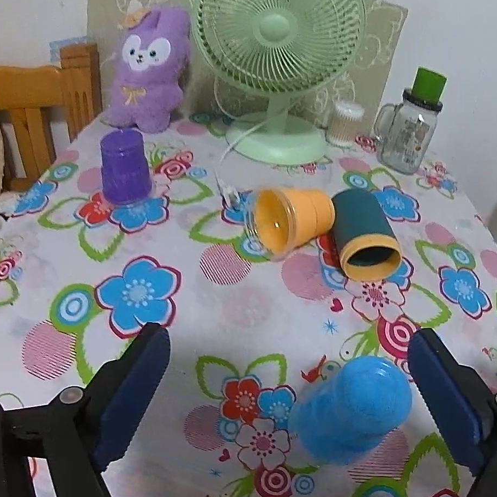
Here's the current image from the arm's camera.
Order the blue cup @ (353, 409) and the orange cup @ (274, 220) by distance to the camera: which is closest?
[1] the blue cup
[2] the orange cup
1
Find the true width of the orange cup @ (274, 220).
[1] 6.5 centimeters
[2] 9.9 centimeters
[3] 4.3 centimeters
1
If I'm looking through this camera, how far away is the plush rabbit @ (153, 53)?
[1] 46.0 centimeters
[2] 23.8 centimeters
1
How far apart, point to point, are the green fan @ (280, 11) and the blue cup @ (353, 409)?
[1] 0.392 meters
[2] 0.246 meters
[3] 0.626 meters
1
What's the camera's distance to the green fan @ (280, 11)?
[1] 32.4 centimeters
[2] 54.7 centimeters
1
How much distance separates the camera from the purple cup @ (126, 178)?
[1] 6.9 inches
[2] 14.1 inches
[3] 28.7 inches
2
